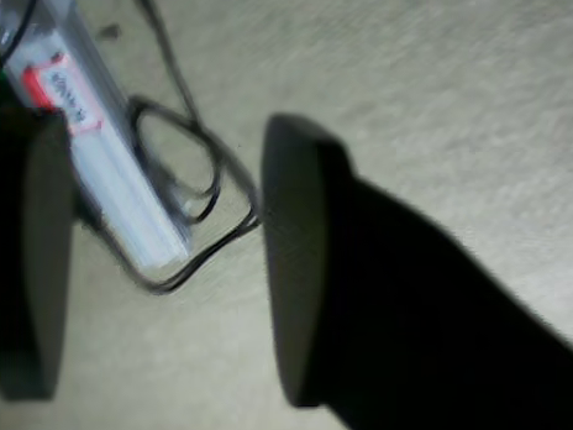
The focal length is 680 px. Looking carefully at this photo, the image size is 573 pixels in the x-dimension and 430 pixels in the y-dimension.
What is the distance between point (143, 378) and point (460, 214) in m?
0.484

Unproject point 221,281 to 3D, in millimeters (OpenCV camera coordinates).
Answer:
(-82, 80, 827)

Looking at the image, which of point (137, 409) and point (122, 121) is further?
point (137, 409)

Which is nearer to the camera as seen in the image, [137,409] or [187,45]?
[187,45]

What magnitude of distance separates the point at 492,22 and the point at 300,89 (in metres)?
0.174

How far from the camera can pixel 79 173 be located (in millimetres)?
656

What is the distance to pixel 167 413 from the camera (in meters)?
1.001

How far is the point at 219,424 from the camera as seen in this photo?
1019 mm

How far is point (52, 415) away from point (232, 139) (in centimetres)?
58.2

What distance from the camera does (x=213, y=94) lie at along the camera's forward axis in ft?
2.179

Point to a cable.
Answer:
(216, 190)

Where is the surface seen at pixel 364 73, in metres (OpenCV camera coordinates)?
(0.070, -0.133, 0.655)

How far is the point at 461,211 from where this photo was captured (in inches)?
30.08

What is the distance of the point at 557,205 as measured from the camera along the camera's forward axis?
2.505 feet

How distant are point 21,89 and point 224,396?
0.557m

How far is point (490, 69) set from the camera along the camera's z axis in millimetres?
660

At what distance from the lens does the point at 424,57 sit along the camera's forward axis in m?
0.649
